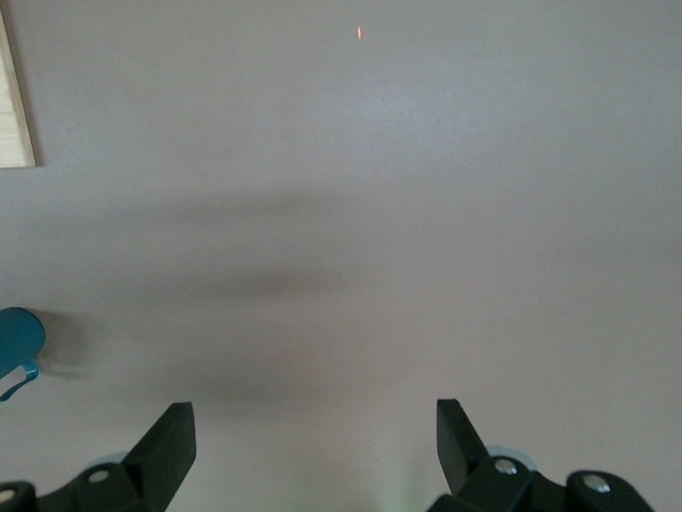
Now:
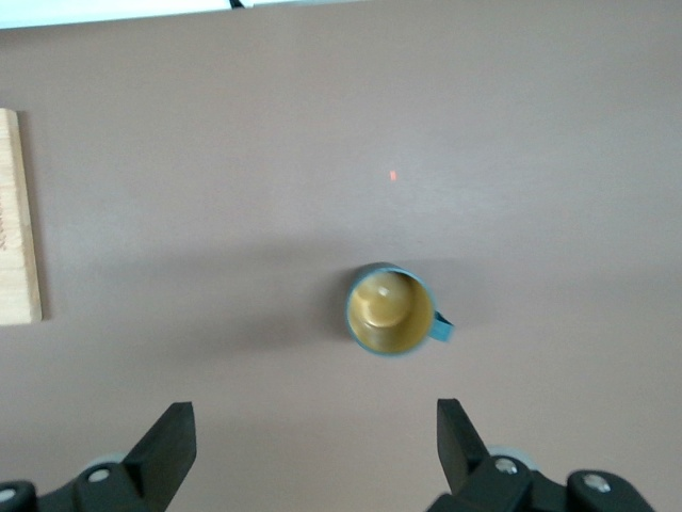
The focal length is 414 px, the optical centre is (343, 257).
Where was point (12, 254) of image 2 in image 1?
[1, 99]
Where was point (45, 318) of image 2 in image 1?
[38, 166]
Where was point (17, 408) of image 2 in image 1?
[22, 247]
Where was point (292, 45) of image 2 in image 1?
out of view
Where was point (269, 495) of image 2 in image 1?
[247, 326]
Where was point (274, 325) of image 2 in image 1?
[250, 175]
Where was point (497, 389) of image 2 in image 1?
[448, 238]
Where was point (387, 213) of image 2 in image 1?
[355, 69]
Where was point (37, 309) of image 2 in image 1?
[30, 156]
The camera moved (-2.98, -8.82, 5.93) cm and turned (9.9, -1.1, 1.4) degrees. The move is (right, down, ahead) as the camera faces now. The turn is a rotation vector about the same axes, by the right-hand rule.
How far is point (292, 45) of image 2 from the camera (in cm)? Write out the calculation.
In image 1: out of view, so can't triangulate
Depth by eye: about 44.7 cm
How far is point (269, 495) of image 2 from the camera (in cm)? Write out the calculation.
In image 1: (247, 326)
Lens distortion: small
With the camera's turn undone = (247, 326) rotated by (-9.9, 1.1, -1.4) degrees = (254, 404)
Shift in y = 404 - 495 = -91 px
Pixels from centre = 404 - 257 = 147 px
Depth = (focal length * move down - pixels from centre * move ahead) / shift = (414 * (-8.82) - 147 * 5.93) / (-91) = (-3651.48 - 871.71) / (-91) = -4523.19 / (-91) = 49.7 cm
